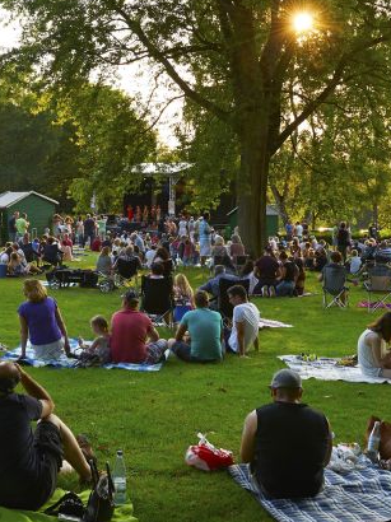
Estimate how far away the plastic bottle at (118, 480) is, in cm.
555.5
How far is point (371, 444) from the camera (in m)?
6.533
